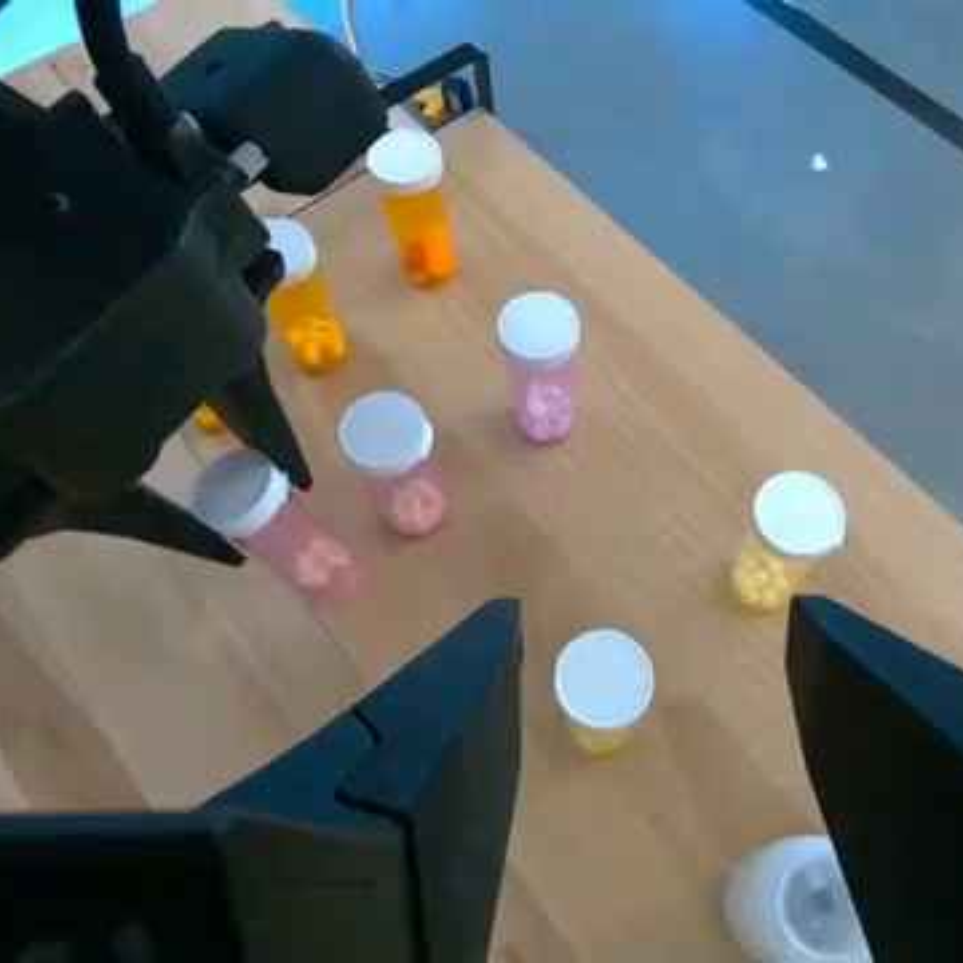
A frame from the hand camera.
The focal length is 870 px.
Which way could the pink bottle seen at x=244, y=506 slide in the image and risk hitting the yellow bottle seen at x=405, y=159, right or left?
right
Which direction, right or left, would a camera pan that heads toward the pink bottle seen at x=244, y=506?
left
